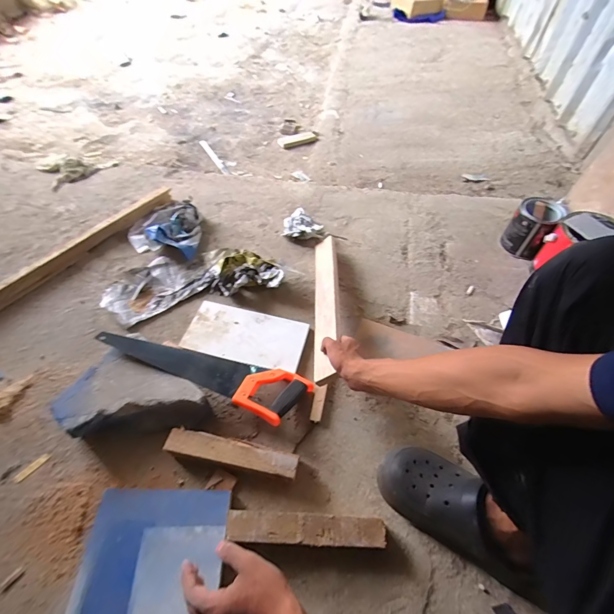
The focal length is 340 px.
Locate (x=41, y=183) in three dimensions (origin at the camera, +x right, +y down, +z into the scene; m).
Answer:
(-0.881, -0.409, 1.117)

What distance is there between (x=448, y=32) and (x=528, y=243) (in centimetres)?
195.5

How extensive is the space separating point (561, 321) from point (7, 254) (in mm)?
1259

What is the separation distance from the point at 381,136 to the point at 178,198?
87.9 centimetres

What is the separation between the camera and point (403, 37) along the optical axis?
2045 mm

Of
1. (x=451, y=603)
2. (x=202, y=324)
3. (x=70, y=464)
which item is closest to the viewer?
(x=451, y=603)

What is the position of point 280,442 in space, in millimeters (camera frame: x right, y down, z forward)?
(-52, 261, 648)

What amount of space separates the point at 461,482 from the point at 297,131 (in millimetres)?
1370

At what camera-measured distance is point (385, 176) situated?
1228 millimetres

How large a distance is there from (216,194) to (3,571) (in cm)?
99.0

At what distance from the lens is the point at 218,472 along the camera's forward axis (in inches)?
24.28

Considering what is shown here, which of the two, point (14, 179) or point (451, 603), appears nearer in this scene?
point (451, 603)

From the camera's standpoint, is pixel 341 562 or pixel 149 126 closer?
pixel 341 562

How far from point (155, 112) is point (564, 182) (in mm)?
1690

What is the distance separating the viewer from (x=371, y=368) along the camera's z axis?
0.525 m

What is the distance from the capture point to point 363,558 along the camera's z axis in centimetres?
54.7

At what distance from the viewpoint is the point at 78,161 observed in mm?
1153

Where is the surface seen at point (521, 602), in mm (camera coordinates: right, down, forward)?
(325, 448, 510)

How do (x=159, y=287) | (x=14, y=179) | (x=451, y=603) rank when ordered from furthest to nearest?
(x=14, y=179), (x=159, y=287), (x=451, y=603)

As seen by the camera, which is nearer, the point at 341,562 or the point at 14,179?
the point at 341,562

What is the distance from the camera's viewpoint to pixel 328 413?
2.239 feet

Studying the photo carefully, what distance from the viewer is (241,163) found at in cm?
127.9

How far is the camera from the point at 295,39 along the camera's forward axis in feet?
6.613
